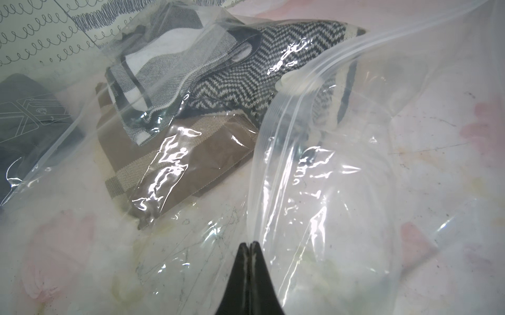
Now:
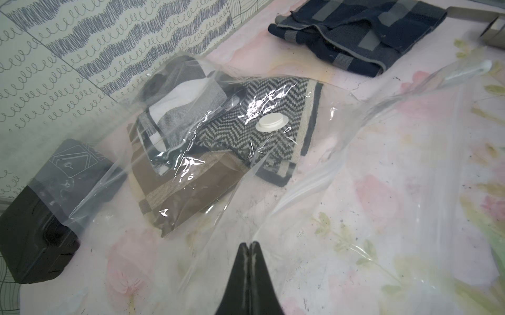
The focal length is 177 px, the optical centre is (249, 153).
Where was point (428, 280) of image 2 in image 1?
out of view
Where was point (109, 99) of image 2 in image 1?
[85, 36]
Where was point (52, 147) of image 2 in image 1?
[0, 80]
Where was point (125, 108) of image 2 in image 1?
[105, 54]
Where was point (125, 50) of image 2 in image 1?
out of view
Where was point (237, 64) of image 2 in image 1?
hidden
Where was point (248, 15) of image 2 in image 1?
out of view
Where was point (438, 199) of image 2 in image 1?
out of view
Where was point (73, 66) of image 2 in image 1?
out of view
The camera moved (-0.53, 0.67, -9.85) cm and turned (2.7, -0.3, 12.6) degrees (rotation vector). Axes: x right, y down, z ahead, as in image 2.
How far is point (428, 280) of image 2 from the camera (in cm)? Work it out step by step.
Same point in image 1: out of view, so can't triangulate
Estimated depth ≈ 22.7 cm
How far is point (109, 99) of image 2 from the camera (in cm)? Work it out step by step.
Same point in image 1: (85, 36)
Lens distortion: small, but non-square pixels can throw off triangulation
Estimated depth ≈ 48.5 cm
